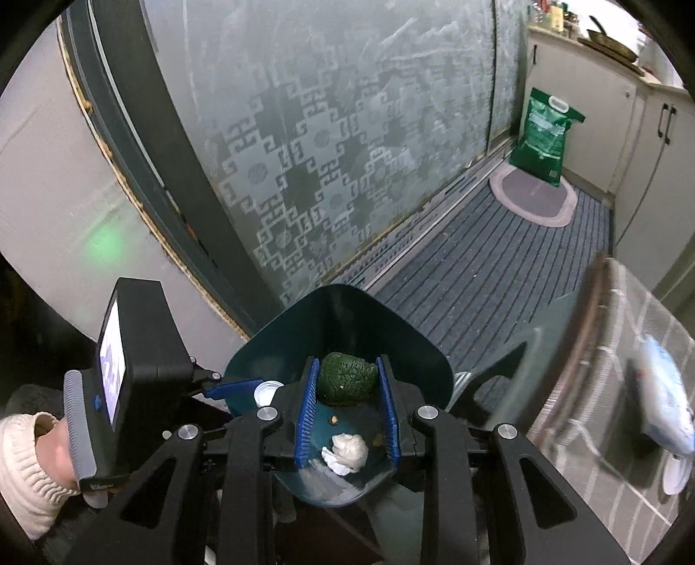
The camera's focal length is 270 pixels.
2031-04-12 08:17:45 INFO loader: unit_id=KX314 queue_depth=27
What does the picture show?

A gripper with blue-lined jaws holds a dark green round object over a dark green bin, with a kitchen area in the background.

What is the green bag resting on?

The green bag is resting on a rounded mat on the floor.

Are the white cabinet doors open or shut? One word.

Shut

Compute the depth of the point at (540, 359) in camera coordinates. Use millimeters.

The camera sees the point at (540, 359) at a depth of 145 mm.

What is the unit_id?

KX314

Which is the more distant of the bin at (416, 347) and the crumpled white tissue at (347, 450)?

As for the bin at (416, 347) and the crumpled white tissue at (347, 450), the farther away is the crumpled white tissue.

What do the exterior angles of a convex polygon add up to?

Taken one at each vertex, they add up to 360 degrees.

